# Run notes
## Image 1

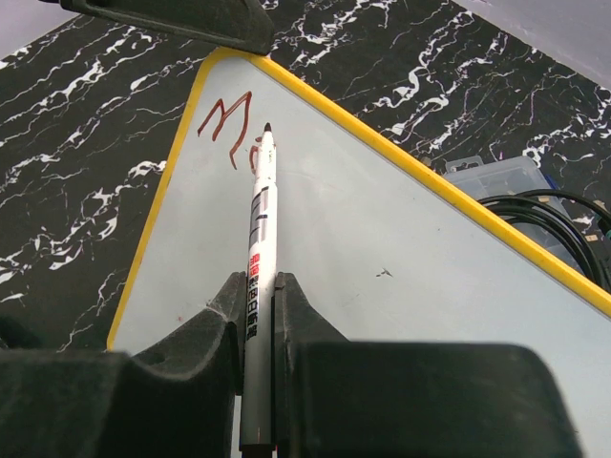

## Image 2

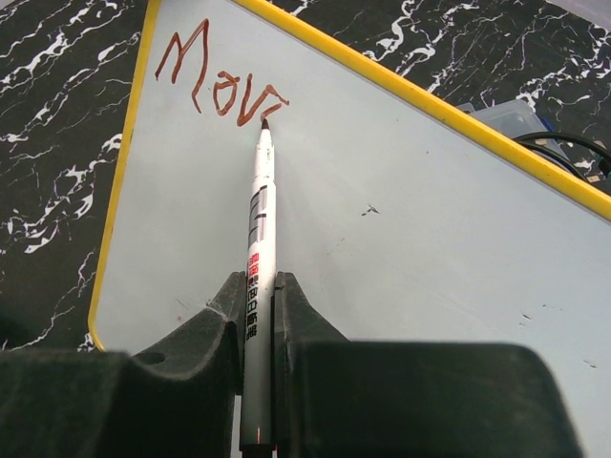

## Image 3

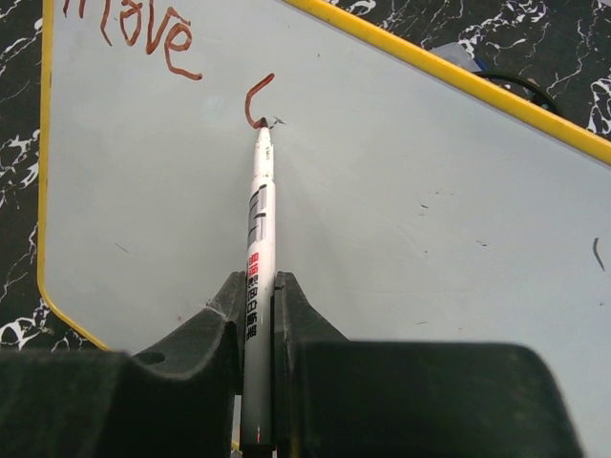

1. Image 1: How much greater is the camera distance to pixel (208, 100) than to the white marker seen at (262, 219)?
Around 0.063 meters
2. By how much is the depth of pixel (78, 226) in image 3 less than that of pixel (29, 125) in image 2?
0.156 meters
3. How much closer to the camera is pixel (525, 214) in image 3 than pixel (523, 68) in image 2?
0.337 meters
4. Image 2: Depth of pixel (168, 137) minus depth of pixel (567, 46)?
Around -0.311 meters
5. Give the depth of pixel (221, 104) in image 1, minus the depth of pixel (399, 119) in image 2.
0.056 meters
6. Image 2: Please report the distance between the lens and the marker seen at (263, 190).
Around 0.157 meters
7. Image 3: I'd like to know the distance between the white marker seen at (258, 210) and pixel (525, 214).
Around 0.101 meters
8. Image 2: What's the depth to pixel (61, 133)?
Around 0.413 meters
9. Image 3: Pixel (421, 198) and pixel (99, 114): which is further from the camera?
Pixel (99, 114)
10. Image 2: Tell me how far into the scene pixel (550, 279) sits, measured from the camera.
Around 0.155 meters
